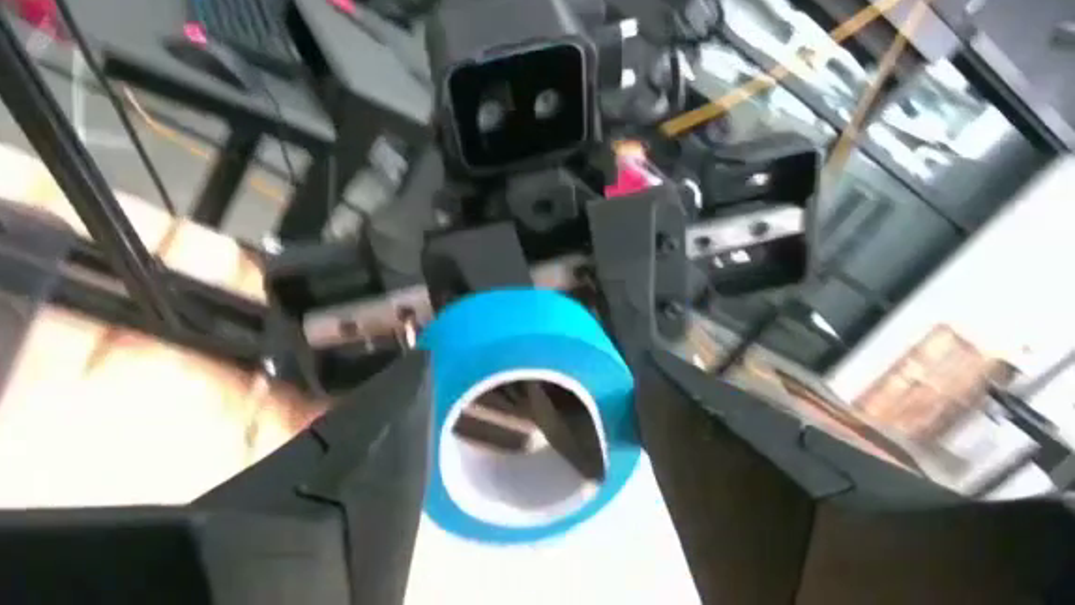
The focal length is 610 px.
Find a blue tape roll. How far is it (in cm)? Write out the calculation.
Position in the image: (510, 330)
Edges: (528, 288), (534, 539)
Apparent size = sqrt((534 - 528)**2 + (539 - 288)**2) = 251 px
Actual size ~ 5.4 cm
Depth = focal length * actual size / apparent size = 610 * 5.4 / 251 = 13.1 cm
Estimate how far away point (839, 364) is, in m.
5.020
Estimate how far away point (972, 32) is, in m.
3.276
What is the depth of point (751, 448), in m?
0.069
